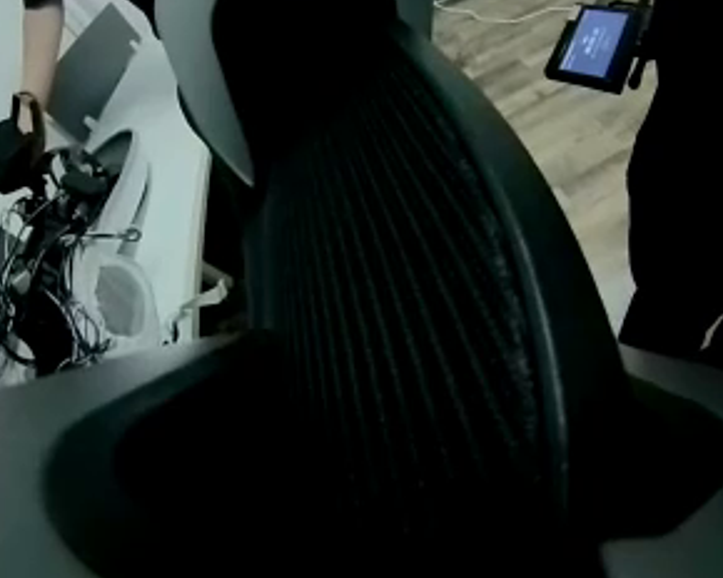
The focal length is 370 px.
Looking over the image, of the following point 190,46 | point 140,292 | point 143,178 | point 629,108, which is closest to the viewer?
point 190,46

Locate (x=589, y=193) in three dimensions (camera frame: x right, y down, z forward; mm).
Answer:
(810, -297, 1167)

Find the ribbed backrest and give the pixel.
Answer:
[405, 297]

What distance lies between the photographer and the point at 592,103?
3.987 feet

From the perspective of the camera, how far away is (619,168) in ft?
3.696

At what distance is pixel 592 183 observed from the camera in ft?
3.839

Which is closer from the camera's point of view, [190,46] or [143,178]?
[190,46]

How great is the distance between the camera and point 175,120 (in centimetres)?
89.5

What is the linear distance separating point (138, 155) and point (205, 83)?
755 millimetres

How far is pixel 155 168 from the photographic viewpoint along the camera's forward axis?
0.826 meters

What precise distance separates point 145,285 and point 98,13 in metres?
1.639

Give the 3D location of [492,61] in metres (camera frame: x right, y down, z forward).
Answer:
(0.631, -1.065, 1.492)

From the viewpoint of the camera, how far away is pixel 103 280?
1.843 feet

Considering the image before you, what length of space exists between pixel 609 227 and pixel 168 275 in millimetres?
1272

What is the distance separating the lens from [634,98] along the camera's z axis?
1.125 m

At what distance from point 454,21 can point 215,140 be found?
2165 millimetres

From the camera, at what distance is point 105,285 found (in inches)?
22.28

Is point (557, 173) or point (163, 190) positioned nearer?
point (163, 190)
